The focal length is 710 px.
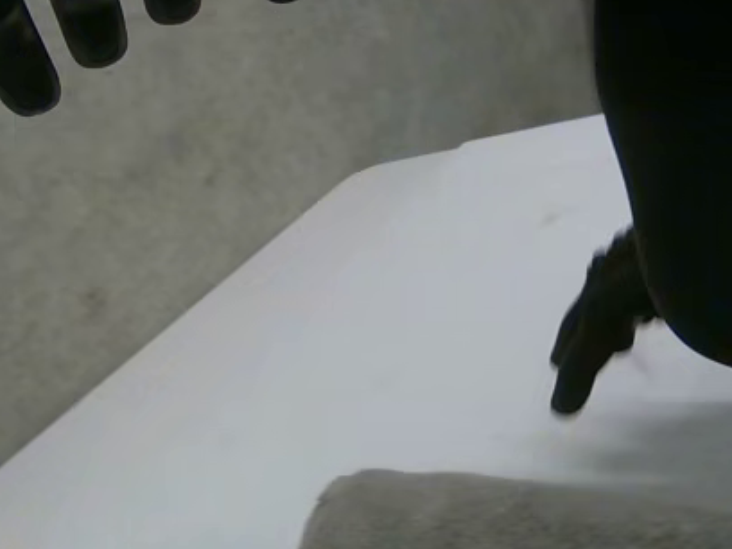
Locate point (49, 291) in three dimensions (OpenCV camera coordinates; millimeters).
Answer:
(-306, 17, 655)

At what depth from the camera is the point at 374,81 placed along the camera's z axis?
104.6 cm

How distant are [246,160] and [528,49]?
0.798 metres

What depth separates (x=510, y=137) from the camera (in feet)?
2.683

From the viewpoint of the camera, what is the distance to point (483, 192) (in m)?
0.701

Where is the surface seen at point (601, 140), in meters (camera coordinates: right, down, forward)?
(0.224, -0.128, 0.692)

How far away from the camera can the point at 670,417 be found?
35.1 centimetres

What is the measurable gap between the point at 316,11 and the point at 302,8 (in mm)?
28

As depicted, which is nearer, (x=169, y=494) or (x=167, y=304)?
(x=169, y=494)

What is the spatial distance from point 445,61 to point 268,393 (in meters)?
0.832

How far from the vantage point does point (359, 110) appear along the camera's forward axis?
3.339 ft

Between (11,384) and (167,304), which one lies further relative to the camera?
(167,304)

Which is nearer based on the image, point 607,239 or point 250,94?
point 607,239

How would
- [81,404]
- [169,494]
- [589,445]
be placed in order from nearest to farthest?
[589,445]
[169,494]
[81,404]

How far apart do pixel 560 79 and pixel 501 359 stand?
1214mm

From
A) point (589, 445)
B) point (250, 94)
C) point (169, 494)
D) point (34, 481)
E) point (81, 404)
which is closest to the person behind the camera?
point (589, 445)

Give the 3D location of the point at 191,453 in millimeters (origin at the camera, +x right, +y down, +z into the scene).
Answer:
(-124, 126, 491)

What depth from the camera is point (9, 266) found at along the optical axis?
0.628 meters

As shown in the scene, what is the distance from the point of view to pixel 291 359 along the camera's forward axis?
56.0 cm

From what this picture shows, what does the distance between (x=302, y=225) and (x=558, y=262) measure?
0.416 metres

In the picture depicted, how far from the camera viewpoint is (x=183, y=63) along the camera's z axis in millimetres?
787

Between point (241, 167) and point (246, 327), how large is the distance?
262 millimetres

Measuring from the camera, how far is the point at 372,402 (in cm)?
45.9
